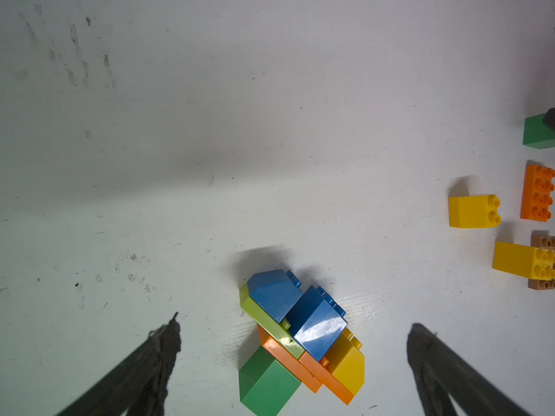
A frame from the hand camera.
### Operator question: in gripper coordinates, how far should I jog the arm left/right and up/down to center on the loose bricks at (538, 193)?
Right: 30.2 centimeters, down: 2.8 centimeters.

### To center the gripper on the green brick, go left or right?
Right.

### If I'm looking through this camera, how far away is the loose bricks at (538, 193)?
28.5 centimeters.

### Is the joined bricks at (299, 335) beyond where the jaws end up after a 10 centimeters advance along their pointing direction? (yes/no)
No.

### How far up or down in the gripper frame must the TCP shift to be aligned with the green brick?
Up: 3.3 centimeters.

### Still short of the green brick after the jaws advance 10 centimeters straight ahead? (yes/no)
Yes.

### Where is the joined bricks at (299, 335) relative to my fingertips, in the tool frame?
Right: 0.6 centimeters, down: 8.3 centimeters, forward: 6.0 centimeters.

